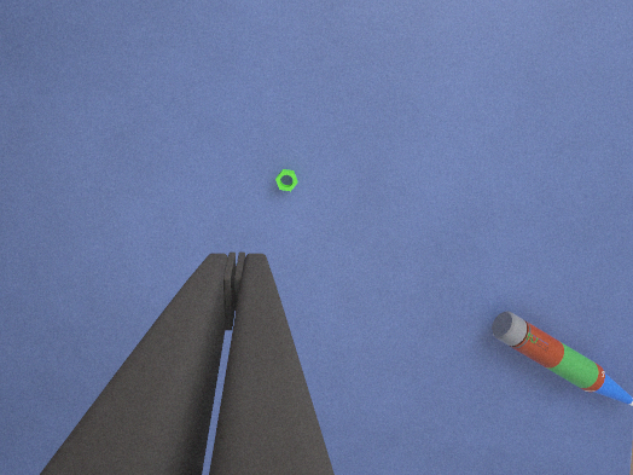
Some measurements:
how far left-right is the nut relative to the hand
My estimate is 16 millimeters right.
is the gripper right of the marker
no
Sideways, where's the spot at pixel (300, 351) compared to the fingertips?
24 millimeters right to line up with the spot at pixel (300, 351).
i need the depth for the nut
Maybe 224 millimeters.
How far am I from the spot at pixel (423, 455), measured at the fingertips?
Looks like 217 millimeters.
